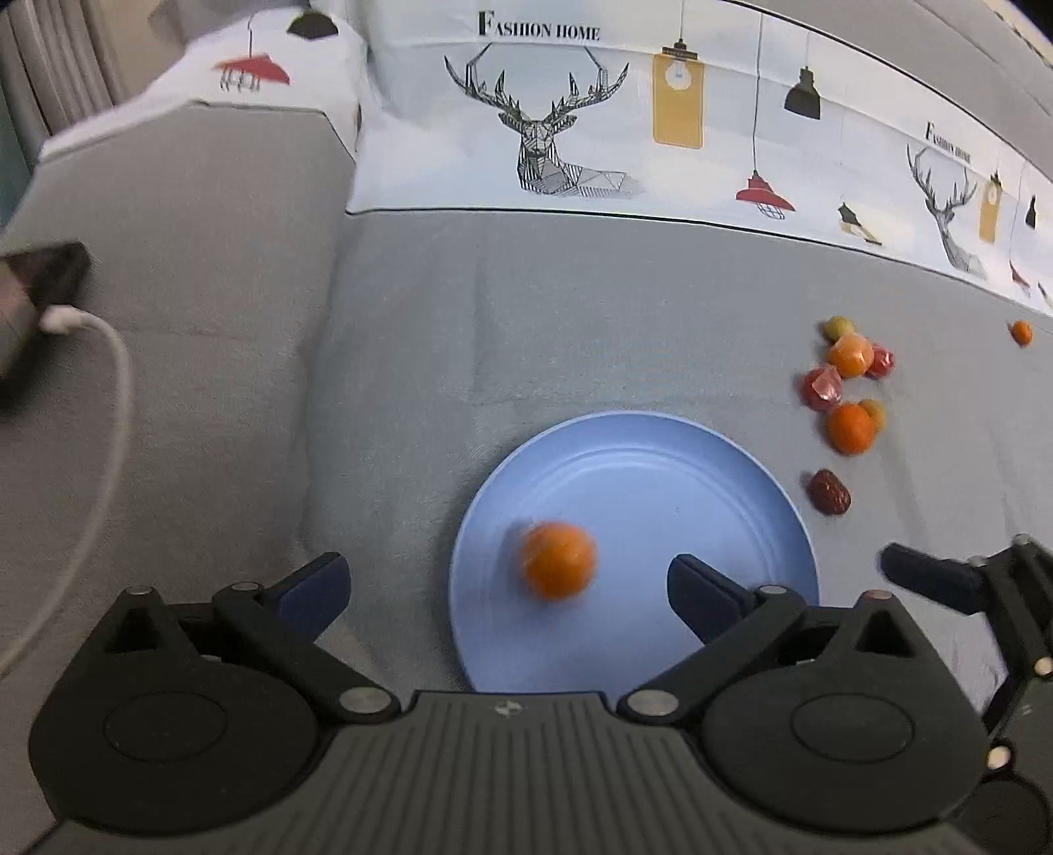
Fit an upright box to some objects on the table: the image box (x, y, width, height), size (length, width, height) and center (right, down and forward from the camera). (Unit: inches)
1. dried red date: [807, 469, 45, 47]; [1.3, 0.7, 0.6]; [7.8, 1.7, 10.9] in

